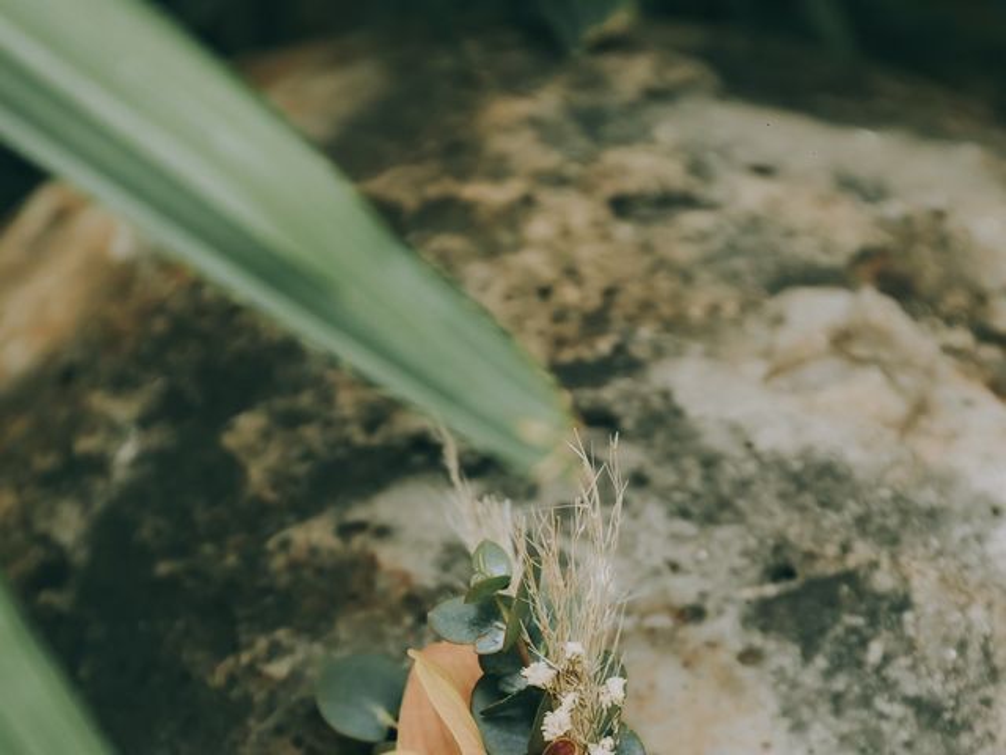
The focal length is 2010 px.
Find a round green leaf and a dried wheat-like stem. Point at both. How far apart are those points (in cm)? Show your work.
Round green leaf: at (360, 696), depth ≈ 54.2 cm
Dried wheat-like stem: at (483, 516), depth ≈ 52.3 cm
Offset in the image plane ≈ 6.0 cm
Depth offset = 54.2 − 52.3 = 1.9 cm
Straight-line distance = √(offset in the image plane² + depth offset²) = √(6.0² + 1.9²) = 6.3 cm
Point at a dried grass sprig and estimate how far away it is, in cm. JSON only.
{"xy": [579, 603], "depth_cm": 52.9}
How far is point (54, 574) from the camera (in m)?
0.620
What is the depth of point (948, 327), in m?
0.648
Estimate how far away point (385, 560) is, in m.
0.588
